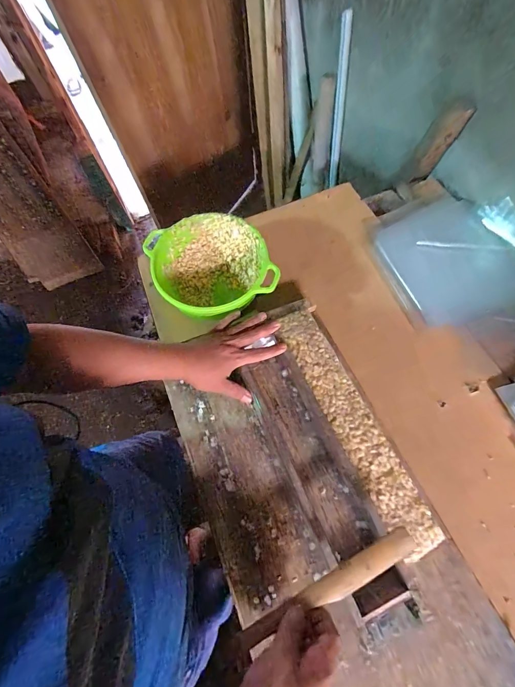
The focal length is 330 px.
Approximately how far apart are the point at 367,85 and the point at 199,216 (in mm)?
803

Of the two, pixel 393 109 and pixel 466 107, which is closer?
pixel 466 107

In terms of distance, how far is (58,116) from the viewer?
1.25m

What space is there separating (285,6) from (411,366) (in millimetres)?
1142

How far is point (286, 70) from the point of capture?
3.565 ft

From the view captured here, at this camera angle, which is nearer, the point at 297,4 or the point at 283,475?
the point at 283,475

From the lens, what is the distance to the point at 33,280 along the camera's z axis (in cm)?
160.6

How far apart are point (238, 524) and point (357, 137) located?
1229 mm

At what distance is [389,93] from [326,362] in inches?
38.44

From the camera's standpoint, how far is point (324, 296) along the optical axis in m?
0.66

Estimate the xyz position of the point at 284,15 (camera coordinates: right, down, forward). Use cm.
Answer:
(8.3, -103.4, 95.9)

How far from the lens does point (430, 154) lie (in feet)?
2.42

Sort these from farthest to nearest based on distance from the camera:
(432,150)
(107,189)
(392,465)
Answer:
(107,189), (432,150), (392,465)

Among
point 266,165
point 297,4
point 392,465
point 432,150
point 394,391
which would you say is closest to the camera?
point 392,465

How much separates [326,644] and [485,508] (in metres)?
0.32

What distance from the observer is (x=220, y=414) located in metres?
0.54

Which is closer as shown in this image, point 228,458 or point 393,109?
point 228,458

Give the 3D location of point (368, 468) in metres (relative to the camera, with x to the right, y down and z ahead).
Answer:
(0.151, 0.170, 0.484)

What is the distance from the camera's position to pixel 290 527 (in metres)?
0.49

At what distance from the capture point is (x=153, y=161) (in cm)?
186.3

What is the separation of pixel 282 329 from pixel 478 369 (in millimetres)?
349

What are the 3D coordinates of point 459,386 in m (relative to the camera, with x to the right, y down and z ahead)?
(0.342, 0.070, 0.596)

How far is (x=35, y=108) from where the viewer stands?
120.8cm
